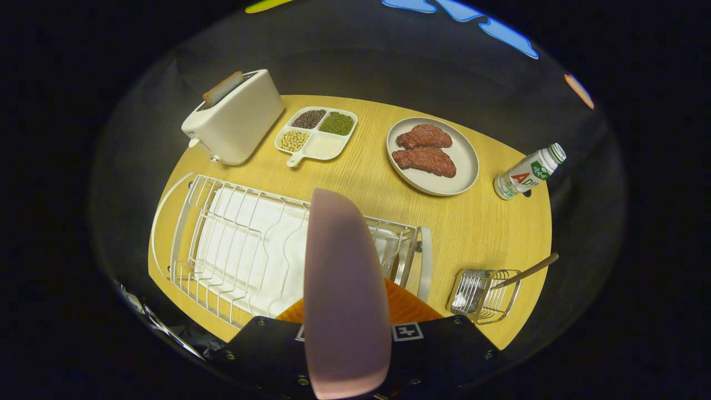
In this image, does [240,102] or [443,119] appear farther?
[443,119]

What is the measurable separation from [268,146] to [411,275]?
16.24 inches

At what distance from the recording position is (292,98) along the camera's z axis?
0.407 meters

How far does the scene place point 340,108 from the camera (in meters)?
0.391

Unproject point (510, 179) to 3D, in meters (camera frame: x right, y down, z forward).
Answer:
(0.300, -0.063, 0.270)

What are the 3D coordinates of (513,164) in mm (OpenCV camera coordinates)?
(413, -132, 351)

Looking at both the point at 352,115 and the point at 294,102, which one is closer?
the point at 352,115

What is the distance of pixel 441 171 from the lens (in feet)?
1.039

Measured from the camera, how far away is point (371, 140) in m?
0.355

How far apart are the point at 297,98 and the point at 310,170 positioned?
0.990ft

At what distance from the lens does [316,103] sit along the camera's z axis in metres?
0.398

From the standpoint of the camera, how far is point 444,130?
35.6 centimetres

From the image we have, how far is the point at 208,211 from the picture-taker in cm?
28.0

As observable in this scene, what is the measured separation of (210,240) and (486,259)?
0.546 m

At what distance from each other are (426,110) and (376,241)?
1.330 feet

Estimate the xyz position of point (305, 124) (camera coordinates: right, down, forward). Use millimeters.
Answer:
(-124, -211, 355)

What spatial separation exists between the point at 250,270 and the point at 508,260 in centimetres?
49.8

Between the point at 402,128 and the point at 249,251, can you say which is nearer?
the point at 249,251

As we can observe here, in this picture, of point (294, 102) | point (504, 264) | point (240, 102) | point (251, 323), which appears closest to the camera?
point (251, 323)

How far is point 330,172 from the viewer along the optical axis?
1.073 feet

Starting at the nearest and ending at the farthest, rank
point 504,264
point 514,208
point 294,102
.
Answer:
point 504,264, point 514,208, point 294,102

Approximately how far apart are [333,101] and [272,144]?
8.30 inches

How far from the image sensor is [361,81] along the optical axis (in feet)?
1.161
